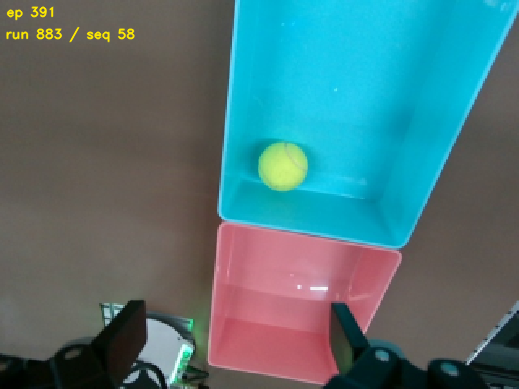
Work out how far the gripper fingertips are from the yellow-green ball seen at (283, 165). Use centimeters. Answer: 25.3 cm
